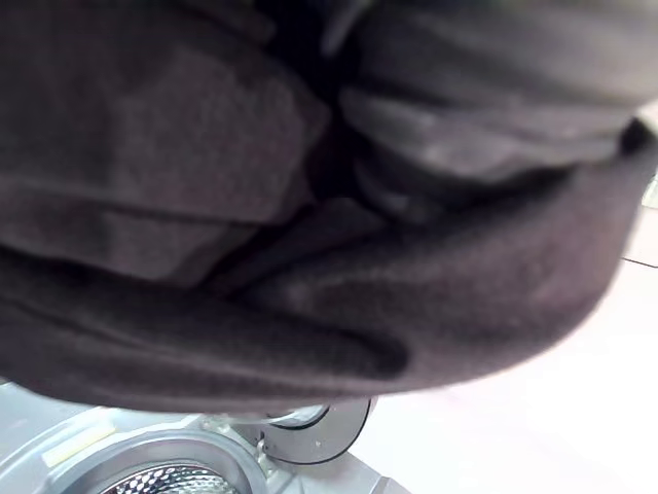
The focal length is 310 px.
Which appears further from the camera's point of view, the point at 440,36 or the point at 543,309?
the point at 543,309

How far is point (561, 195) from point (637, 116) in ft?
0.08

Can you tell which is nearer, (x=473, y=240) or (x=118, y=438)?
(x=473, y=240)

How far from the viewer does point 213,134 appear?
56 mm

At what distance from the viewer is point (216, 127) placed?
0.06 metres

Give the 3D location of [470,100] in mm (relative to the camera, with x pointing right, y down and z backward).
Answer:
(26, -30, -61)

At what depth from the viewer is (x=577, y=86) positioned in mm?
64

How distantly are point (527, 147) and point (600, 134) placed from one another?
0.062ft

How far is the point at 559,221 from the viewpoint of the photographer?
0.232 feet

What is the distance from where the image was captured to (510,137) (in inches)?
2.56

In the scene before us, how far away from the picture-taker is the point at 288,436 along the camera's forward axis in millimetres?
450

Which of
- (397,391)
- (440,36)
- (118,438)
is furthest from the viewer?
(118,438)

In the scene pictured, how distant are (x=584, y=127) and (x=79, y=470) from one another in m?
0.58

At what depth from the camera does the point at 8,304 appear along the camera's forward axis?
5.3 centimetres

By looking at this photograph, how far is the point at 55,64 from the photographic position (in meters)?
0.05

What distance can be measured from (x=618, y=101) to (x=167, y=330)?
4.08 inches

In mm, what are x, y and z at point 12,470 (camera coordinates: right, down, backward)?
(-394, 261, -365)

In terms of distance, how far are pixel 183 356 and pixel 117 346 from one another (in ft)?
0.04

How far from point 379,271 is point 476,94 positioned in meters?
0.04

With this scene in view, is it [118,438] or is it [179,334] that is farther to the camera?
[118,438]

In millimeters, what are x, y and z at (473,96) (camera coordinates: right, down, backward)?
(26, -31, -61)

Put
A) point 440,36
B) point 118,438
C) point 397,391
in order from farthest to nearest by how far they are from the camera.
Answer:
1. point 118,438
2. point 397,391
3. point 440,36

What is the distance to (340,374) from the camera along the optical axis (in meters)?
0.07
